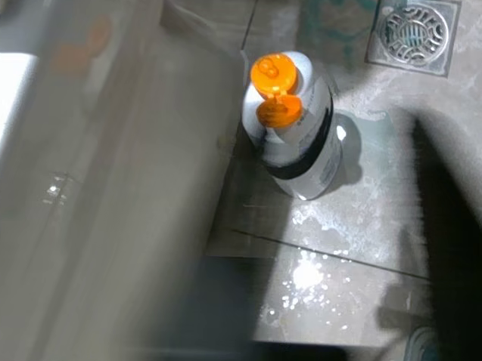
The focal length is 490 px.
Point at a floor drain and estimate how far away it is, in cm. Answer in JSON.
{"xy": [410, 41], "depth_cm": 60.2}
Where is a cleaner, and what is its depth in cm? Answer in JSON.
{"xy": [289, 109], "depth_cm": 32.3}
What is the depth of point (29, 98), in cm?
18.2
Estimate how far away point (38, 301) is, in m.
0.205
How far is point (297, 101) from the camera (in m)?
0.326
